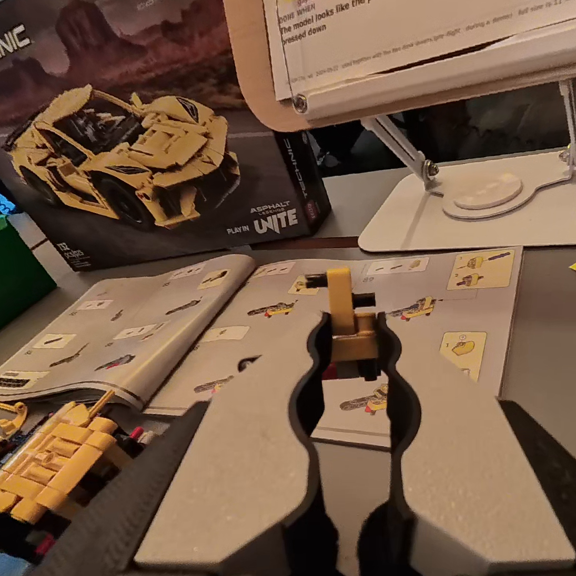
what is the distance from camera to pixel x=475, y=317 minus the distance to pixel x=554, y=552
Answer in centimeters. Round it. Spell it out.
twenty-two centimetres
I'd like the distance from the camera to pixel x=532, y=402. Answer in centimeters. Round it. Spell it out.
twenty centimetres
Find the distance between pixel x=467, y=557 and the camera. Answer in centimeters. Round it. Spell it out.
five centimetres
